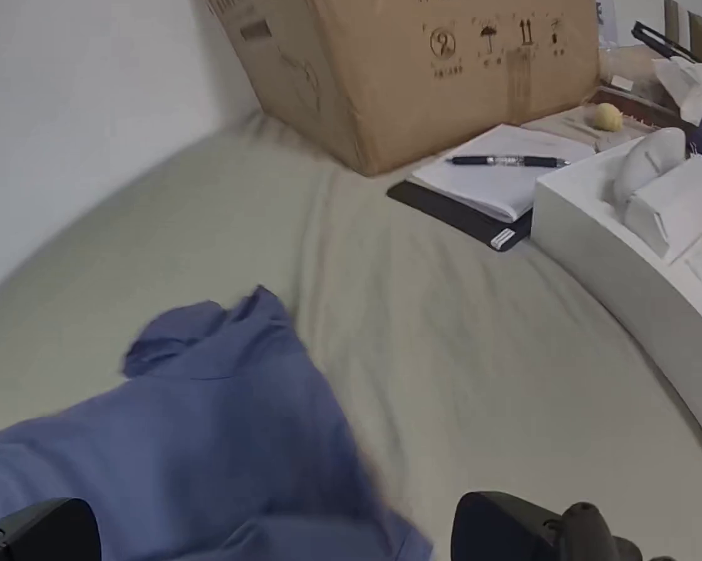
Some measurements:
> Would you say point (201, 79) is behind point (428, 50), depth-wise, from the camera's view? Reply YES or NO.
YES.
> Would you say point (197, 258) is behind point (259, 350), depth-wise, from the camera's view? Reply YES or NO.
YES.
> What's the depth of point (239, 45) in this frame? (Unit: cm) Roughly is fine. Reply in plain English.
The estimated depth of point (239, 45) from the camera is 69 cm.
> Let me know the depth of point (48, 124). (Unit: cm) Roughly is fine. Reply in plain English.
The scene depth at point (48, 124) is 63 cm.
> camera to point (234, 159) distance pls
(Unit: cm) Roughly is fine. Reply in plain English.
Point (234, 159) lies at roughly 64 cm from the camera.
